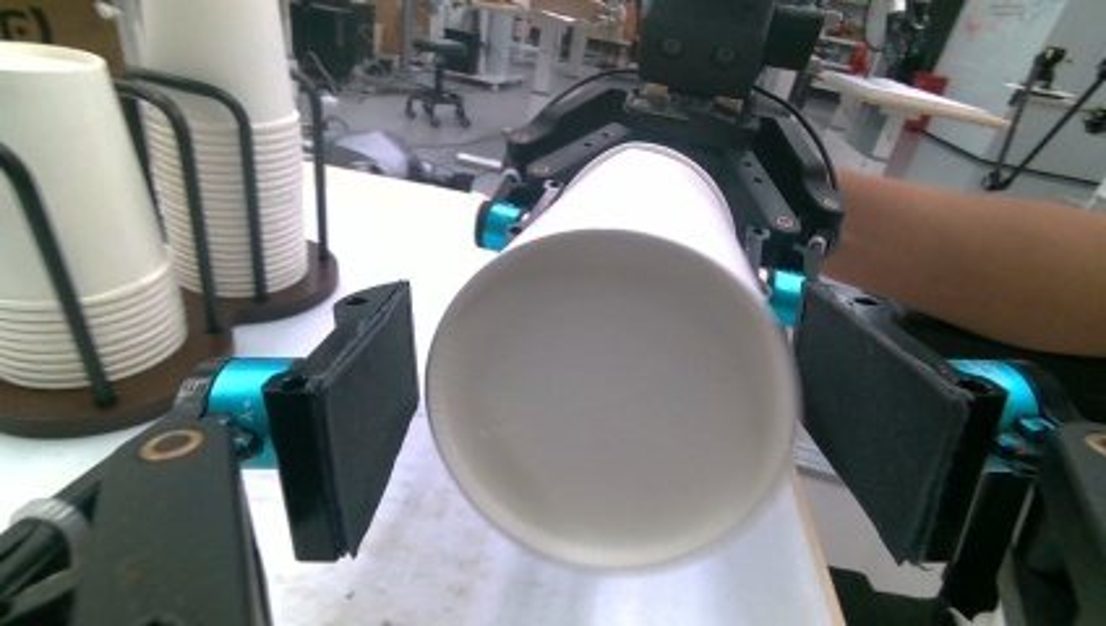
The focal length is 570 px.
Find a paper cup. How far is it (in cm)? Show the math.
Location: (611, 389)
Endpoints: (505, 250), (755, 513)
Size in the image = sqrt((755 - 505)^2 + (513 - 250)^2) = 363 px
Physical size ≈ 5.4 cm
Distance from the camera = focal length * physical size / size in the image = 570 * 5.4 / 363 = 8.5 cm
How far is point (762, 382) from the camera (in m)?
0.08
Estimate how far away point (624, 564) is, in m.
0.09
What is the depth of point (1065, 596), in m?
0.07
